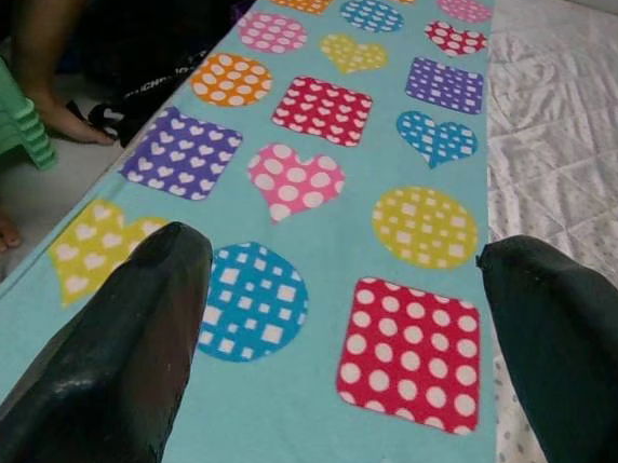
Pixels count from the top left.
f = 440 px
**Question:** Tell me the depth offset from the surface at (241, 340) to the surface at (424, 72).
**Answer:** About 14.3 inches

**Question:** I want to know how far the surface at (424, 72) is from the surface at (568, 337).
**Answer:** About 31.1 inches

**Question:** Checking: how far is the surface at (252, 148) from my camera right now?
**Answer:** About 23.3 inches

**Question:** Of the surface at (568, 337) and the surface at (271, 254), is the latter farther from the camera?
**Answer:** Yes

**Question:** how far the surface at (243, 214) from the surface at (271, 254)
**Answer:** About 2.6 inches

